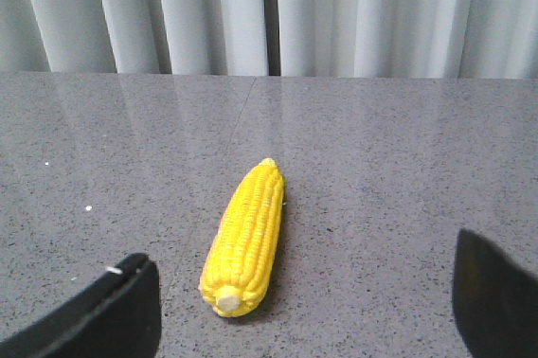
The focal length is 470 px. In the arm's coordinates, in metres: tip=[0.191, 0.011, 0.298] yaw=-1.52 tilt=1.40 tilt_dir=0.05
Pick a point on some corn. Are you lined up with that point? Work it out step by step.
Corn: pixel (234, 279)
Spot straight below the gripper: below the picture
Error right in the picture ≈ -0.056 m
Error up in the picture ≈ 0.145 m
Picture right, in the arm's axes = (cos(yaw), sin(yaw)) = (cos(-1.52), sin(-1.52)) = (0.051, -0.999)
Picture up, in the arm's axes = (-sin(yaw), cos(yaw)) = (0.999, 0.051)
Move = error right × picture right + error up × picture up = -0.056 × (0.051, -0.999) + 0.145 × (0.999, 0.051) = (0.142, 0.063) m
New position = tip + move = (0.191, 0.011) + (0.142, 0.063) = (0.333, 0.074) m
Length of the move = √(0.142² + 0.063²) = 0.155 m
Lined up (within 0.02 m)? 0.155 ≥ 0.02, so no
